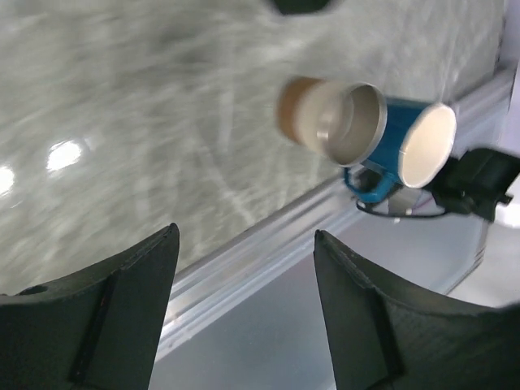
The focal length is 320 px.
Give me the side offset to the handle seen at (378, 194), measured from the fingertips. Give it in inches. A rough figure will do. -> 5 inches right.
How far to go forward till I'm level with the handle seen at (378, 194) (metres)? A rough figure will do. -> 0.12 metres.
